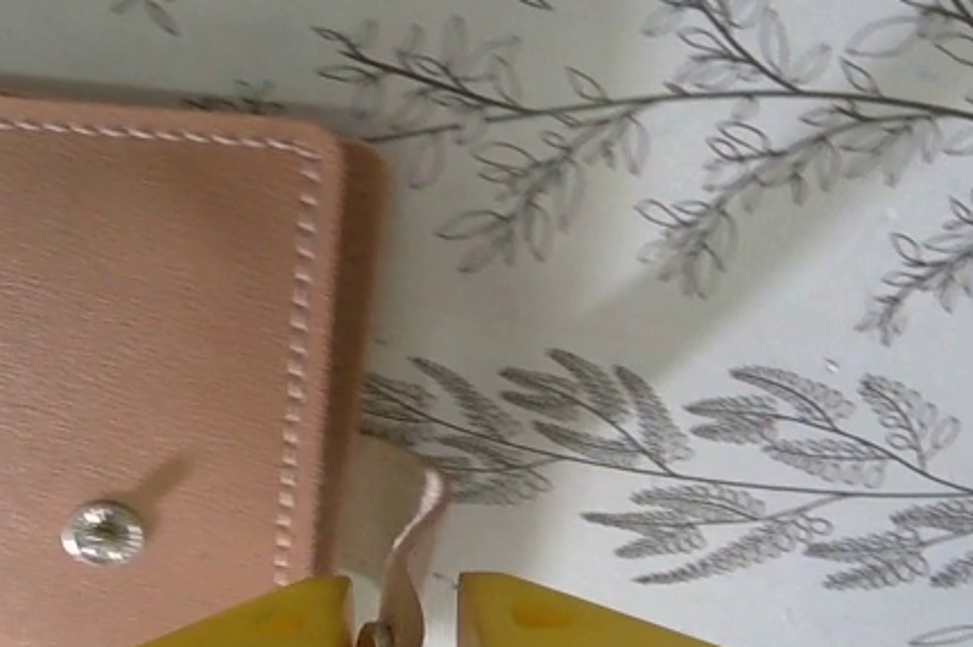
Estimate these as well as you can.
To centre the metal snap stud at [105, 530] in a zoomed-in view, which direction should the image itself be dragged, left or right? right
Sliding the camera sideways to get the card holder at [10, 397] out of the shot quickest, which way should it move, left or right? right
